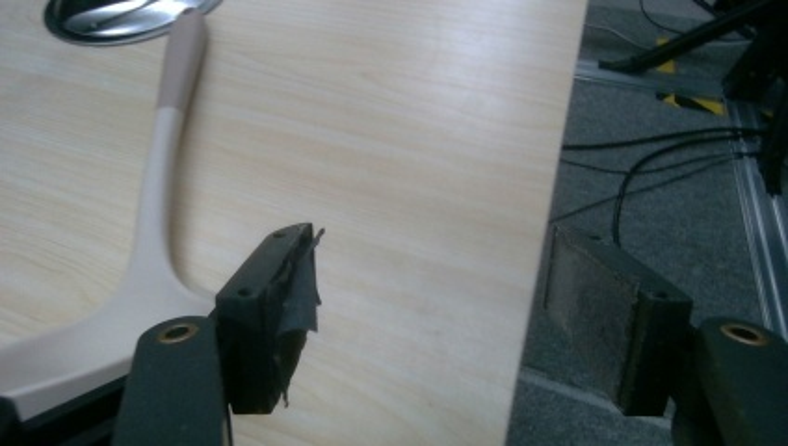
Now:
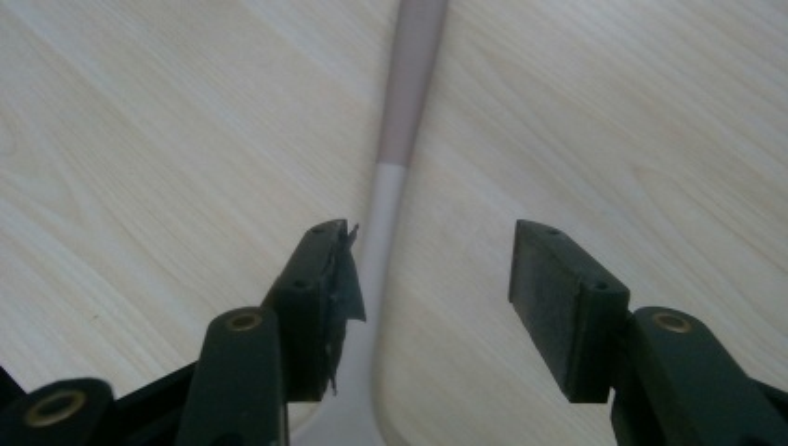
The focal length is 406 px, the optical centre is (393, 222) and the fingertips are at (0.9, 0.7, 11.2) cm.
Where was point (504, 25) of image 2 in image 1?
[251, 35]
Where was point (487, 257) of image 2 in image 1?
[283, 158]
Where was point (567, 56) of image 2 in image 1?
[298, 37]
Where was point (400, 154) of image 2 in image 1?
[173, 100]
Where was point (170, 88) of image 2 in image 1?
out of view
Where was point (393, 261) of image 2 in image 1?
[178, 175]
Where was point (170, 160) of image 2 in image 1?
out of view
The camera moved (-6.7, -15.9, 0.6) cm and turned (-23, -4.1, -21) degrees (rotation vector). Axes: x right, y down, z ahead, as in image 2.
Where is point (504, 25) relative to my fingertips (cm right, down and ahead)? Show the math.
In image 1: (251, 35)
Lens distortion: small
With the camera's turn undone = (251, 35) rotated by (23, 4.1, 21) degrees = (375, -269)
Parallax in y = -269 - 25 = -294 px
Pixels from centre = -269 - 222 = -491 px
Depth = (focal length · move down - pixels from centre · move ahead) / parallax = (406 · (-15.9) - (-491) · 0.6) / (-294) = (-6455.4 - (-294.6)) / (-294) = -6160.8 / (-294) = 21.0 cm
Right of the camera = (x - centre x) · depth / focal length = (504 - 393) · 21.0 / 406 = 5.7 cm
Down from the camera = (y - centre y) · depth / focal length = (25 - 222) · 21.0 / 406 = -10.2 cm
Offset = (right, down, depth) - fingertips = (5.7, -10.2, 21.0) - (0.9, 0.7, 11.2) = (4.8, -10.9, 9.8) cm
Between the fingers? no
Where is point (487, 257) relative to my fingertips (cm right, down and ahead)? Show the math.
In image 1: (283, 158)
Lens distortion: small
With the camera's turn undone = (283, 158) rotated by (23, 4.1, 21) degrees = (365, -64)
Parallax in y = -64 - 257 = -321 px
Pixels from centre = -64 - 222 = -286 px
Depth = (focal length · move down - pixels from centre · move ahead) / parallax = (406 · (-15.9) - (-286) · 0.6) / (-321) = (-6455.4 - (-171.6)) / (-321) = -6283.8 / (-321) = 19.6 cm
Right of the camera = (x - centre x) · depth / focal length = (487 - 393) · 19.6 / 406 = 4.5 cm
Down from the camera = (y - centre y) · depth / focal length = (257 - 222) · 19.6 / 406 = 1.7 cm
Offset = (right, down, depth) - fingertips = (4.5, 1.7, 19.6) - (0.9, 0.7, 11.2) = (3.6, 1.0, 8.4) cm
Between the fingers? no
